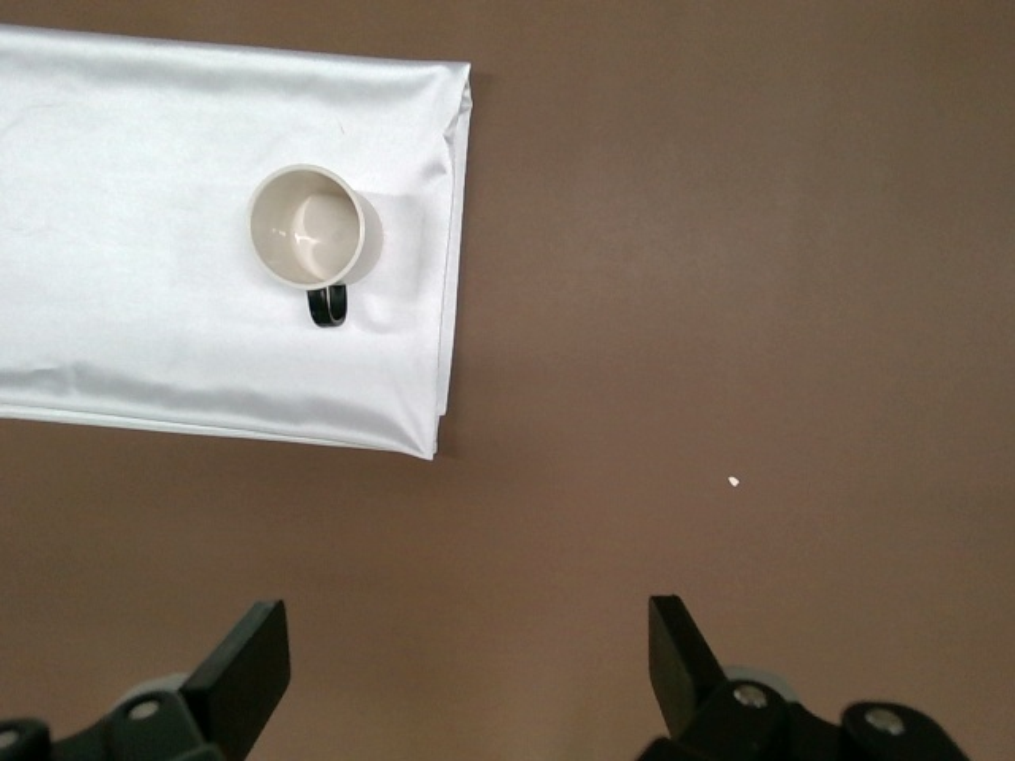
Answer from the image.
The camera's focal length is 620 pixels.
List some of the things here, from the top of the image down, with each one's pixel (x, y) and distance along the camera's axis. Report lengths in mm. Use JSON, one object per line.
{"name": "white mug", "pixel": [310, 229], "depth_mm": 556}
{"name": "white folded cloth", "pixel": [134, 292], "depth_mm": 565}

